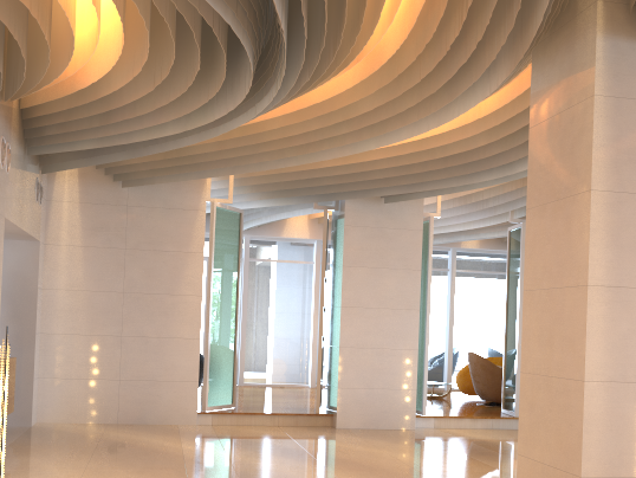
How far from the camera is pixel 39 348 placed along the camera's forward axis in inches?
619

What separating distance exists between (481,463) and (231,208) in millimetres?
6473

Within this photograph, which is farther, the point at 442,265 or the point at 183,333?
the point at 442,265

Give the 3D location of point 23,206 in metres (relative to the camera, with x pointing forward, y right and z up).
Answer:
(13.33, -3.57, 0.38)

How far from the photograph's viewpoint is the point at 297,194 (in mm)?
16671

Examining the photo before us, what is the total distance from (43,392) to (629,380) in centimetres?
1093

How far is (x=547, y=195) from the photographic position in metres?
7.53

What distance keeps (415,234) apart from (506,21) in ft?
30.3

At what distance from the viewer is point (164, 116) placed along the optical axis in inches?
438

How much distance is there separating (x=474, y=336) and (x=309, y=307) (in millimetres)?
3964

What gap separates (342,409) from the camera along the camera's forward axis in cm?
1602

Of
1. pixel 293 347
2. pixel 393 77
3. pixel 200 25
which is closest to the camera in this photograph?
pixel 200 25

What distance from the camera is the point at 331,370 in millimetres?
16695

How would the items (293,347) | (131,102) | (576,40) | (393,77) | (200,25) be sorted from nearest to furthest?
(576,40), (200,25), (393,77), (131,102), (293,347)

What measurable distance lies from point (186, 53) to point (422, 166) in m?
4.85

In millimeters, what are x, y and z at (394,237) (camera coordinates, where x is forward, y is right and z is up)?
(16348, 1189, 27)

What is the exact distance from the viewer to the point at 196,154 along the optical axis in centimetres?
1433

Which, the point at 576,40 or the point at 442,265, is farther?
the point at 442,265

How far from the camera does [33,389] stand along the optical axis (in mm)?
15171

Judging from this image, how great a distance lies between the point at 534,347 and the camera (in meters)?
7.59

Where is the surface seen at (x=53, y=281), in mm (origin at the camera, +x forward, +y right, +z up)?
(15842, -3835, -631)

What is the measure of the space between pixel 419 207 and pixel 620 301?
32.1 ft

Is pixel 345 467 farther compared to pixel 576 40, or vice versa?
pixel 345 467
